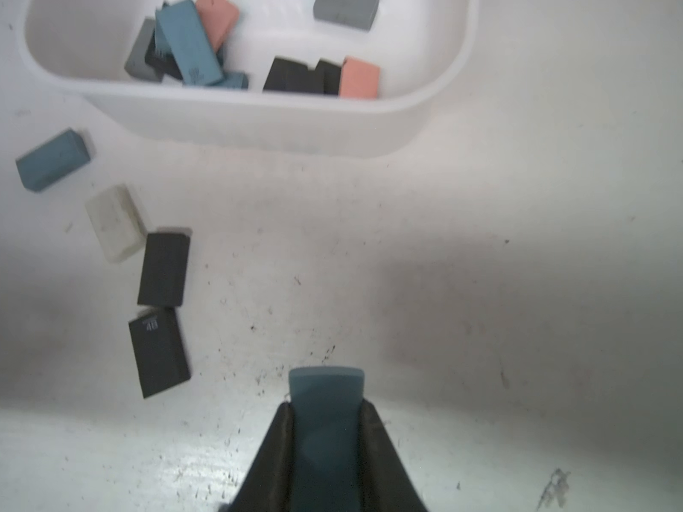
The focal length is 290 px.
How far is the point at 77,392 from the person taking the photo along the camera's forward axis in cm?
17.0

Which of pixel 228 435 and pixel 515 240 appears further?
pixel 515 240

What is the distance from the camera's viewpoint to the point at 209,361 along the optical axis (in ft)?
0.570

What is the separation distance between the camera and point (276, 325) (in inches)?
6.99

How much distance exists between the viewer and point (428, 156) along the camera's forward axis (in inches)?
7.83

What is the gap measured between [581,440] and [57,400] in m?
0.309

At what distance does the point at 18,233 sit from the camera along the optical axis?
0.630 ft

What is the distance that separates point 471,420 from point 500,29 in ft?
0.821

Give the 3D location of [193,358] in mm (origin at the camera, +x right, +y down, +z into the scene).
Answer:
(-93, 60, 174)

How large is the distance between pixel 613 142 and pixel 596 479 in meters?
0.188

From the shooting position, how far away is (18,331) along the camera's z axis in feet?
0.585

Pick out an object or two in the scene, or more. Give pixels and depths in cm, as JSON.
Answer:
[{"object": "blue-grey eraser", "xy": [326, 388], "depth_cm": 8.6}, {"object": "teal eraser", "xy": [53, 159], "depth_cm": 19.1}, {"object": "storage box", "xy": [249, 121], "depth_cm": 15.9}, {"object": "plain black eraser", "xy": [164, 269], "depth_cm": 17.5}, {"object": "grubby white eraser", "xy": [115, 221], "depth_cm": 18.1}]

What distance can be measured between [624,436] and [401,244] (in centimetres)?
15.1

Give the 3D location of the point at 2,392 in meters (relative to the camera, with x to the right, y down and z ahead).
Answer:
(-0.219, 0.082, 0.171)

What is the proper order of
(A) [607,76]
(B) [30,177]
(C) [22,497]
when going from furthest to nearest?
1. (A) [607,76]
2. (B) [30,177]
3. (C) [22,497]

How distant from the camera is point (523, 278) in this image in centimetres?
18.2

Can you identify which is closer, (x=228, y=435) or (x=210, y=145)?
(x=228, y=435)

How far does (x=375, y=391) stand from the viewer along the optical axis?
17.0 cm
